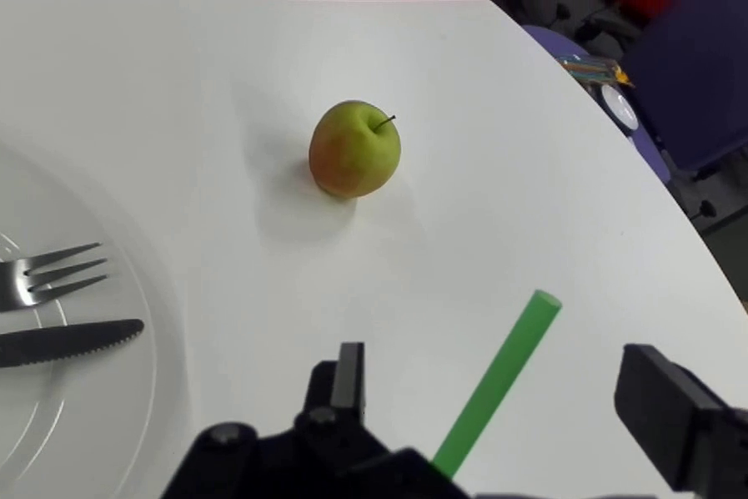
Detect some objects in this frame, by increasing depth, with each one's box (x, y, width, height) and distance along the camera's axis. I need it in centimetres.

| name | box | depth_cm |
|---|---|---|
| green stick | [432, 290, 129, 187] | 14.5 |
| green red apple | [309, 100, 92, 99] | 40.8 |
| blue chair | [523, 25, 147, 158] | 150.6 |

